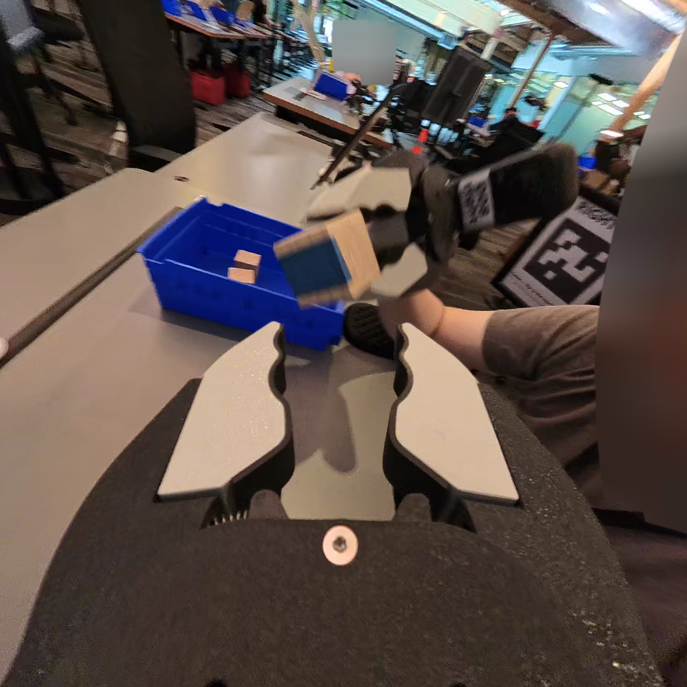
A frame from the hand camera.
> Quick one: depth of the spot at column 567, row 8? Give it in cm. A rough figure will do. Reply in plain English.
Estimated at 410 cm.
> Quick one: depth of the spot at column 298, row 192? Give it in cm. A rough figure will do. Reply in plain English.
Estimated at 100 cm.
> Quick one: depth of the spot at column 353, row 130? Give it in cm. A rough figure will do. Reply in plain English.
Estimated at 164 cm.
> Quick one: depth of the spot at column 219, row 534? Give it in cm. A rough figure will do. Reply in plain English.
Estimated at 5 cm.
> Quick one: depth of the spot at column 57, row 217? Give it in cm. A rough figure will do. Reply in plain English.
Estimated at 51 cm.
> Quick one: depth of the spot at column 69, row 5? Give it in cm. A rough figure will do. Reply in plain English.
Estimated at 320 cm.
